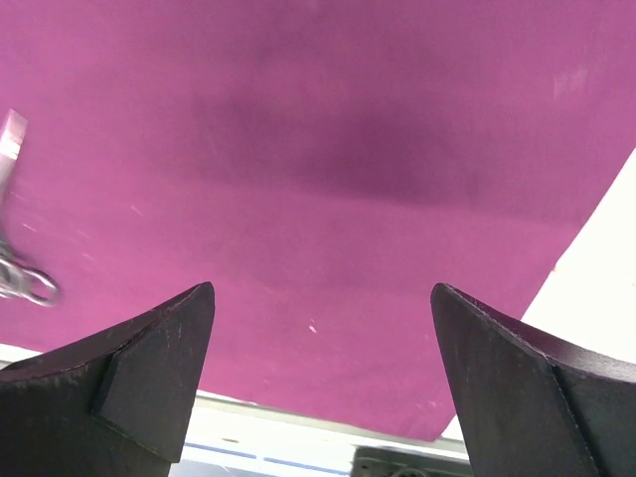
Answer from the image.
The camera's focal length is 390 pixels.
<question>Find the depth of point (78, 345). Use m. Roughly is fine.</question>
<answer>0.09</answer>
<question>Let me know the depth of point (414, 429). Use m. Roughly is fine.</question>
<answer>0.29</answer>
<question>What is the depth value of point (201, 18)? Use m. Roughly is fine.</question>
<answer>0.15</answer>
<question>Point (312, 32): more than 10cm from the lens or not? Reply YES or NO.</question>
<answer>YES</answer>
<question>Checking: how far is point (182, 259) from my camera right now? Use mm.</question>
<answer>228</answer>
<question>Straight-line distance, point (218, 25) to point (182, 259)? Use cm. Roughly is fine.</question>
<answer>13</answer>
